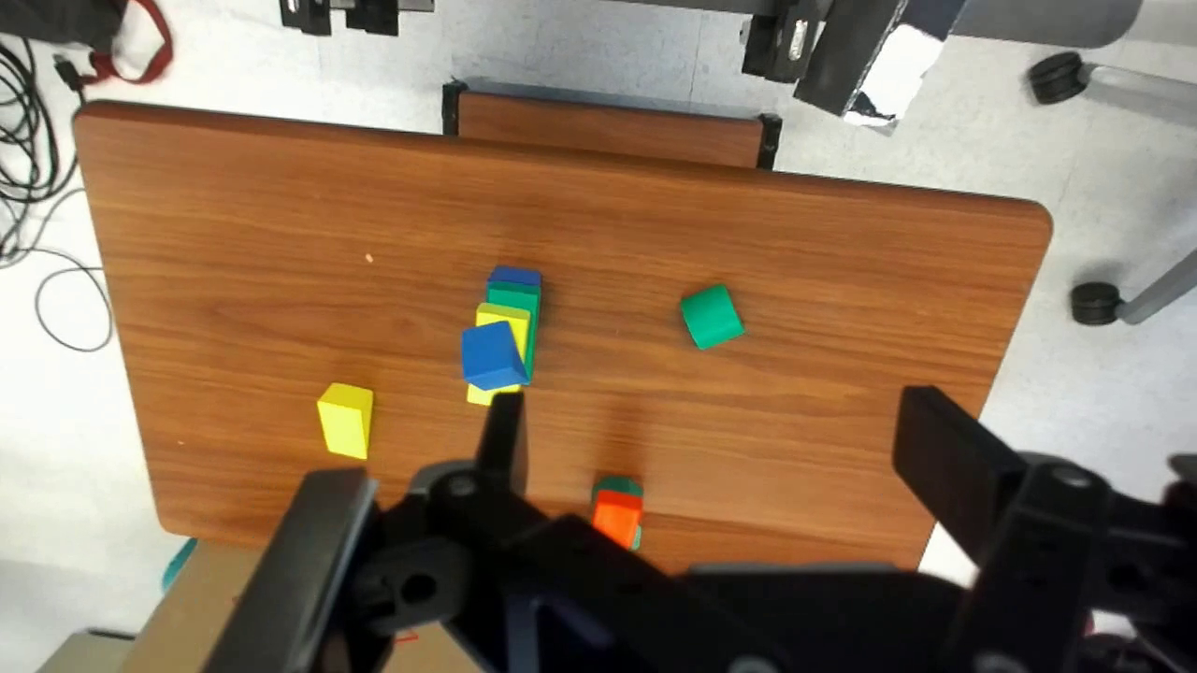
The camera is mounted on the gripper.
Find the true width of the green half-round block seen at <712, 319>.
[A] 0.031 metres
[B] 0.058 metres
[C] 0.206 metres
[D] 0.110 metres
[A]
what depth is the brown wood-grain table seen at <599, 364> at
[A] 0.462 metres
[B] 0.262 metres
[A]
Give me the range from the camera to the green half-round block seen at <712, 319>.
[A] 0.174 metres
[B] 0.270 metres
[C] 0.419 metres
[C]
